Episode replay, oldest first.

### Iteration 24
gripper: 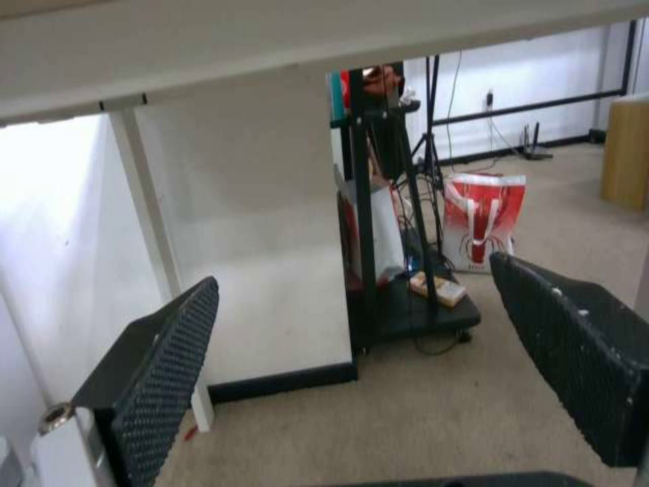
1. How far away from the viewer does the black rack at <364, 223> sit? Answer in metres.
About 1.01 metres
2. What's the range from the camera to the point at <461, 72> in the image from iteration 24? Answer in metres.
About 2.81 metres
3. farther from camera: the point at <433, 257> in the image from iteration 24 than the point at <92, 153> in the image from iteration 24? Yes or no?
Yes

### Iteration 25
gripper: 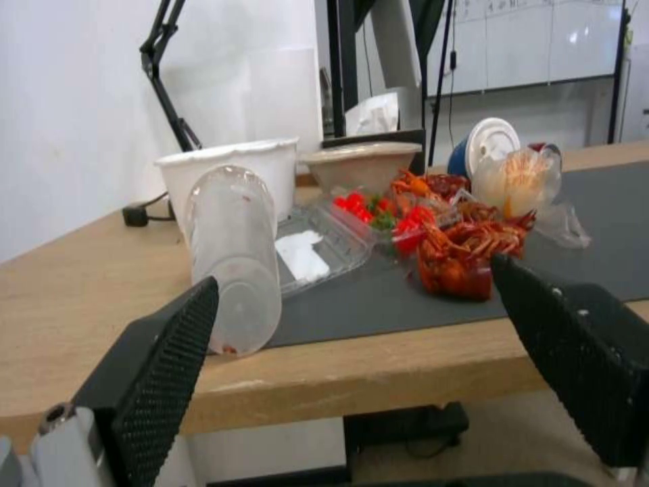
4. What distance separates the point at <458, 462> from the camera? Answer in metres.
About 1.08 metres
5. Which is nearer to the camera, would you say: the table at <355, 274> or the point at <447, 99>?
The table at <355, 274>
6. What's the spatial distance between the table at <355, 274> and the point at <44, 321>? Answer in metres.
About 0.29 metres

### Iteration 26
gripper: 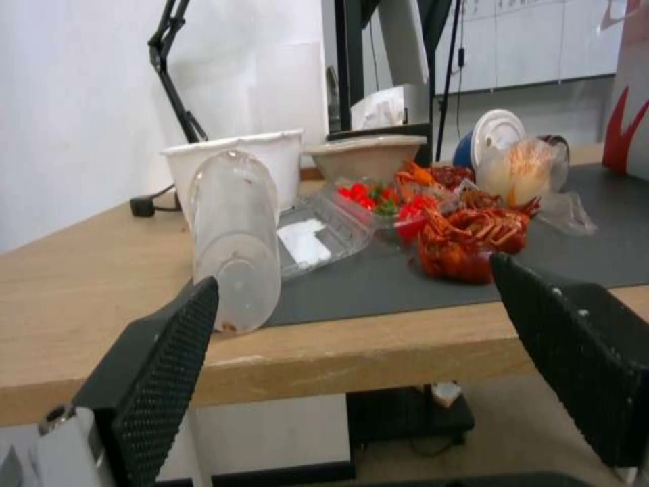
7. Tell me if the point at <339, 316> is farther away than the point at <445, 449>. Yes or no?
No
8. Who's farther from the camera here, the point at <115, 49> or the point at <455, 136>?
The point at <455, 136>
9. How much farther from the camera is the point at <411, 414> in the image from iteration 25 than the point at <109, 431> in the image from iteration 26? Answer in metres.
1.09 metres
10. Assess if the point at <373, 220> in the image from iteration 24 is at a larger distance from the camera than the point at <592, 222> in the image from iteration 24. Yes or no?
No
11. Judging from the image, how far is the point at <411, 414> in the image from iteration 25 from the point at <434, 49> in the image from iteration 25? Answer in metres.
About 2.07 metres
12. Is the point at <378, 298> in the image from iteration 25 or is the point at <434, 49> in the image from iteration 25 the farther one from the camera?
The point at <434, 49> in the image from iteration 25
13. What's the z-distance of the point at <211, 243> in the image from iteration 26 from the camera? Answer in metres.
About 0.21 metres
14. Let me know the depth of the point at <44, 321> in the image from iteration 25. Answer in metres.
About 0.30 metres
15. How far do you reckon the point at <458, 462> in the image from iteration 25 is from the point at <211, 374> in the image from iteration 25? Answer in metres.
About 1.10 metres
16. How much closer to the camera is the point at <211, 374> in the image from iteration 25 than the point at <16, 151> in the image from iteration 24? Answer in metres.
0.58 metres
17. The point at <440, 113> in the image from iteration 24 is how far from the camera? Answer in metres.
About 2.88 metres
